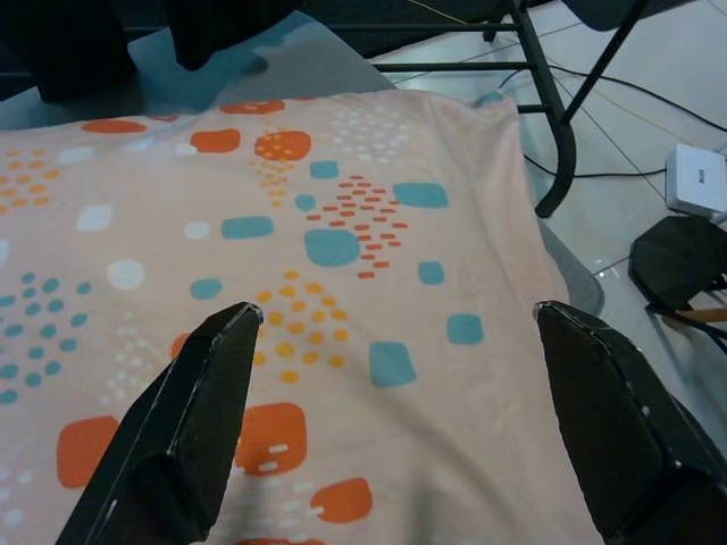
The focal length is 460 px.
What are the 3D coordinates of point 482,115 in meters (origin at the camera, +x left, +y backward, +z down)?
(-0.096, -0.384, -0.132)

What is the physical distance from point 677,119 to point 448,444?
113.5cm

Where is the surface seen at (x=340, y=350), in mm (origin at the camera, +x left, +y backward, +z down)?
(12, -206, 34)

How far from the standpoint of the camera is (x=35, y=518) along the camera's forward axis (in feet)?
0.55

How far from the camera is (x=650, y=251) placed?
868mm

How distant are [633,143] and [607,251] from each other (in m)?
0.28

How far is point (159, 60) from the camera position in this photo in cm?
47.1

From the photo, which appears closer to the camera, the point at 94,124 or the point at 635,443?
the point at 635,443

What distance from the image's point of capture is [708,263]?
865 mm

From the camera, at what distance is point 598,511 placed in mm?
82

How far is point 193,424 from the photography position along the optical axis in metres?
0.07

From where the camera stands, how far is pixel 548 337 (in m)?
0.11

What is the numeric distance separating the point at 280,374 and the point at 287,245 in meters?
0.07

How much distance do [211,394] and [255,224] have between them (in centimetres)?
16.6

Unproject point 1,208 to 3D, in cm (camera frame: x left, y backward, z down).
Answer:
(18.0, -22.6, -3.2)

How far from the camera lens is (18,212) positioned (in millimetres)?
226

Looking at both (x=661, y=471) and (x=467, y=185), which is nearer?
(x=661, y=471)

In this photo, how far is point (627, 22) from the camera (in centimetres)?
65.3

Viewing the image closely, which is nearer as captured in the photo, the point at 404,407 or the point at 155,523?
the point at 155,523

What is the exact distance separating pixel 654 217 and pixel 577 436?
3.262 feet

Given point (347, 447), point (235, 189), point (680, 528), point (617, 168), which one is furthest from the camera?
point (617, 168)

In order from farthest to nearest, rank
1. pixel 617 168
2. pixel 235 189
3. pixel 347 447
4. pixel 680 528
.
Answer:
1. pixel 617 168
2. pixel 235 189
3. pixel 347 447
4. pixel 680 528

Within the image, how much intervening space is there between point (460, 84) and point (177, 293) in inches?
36.49
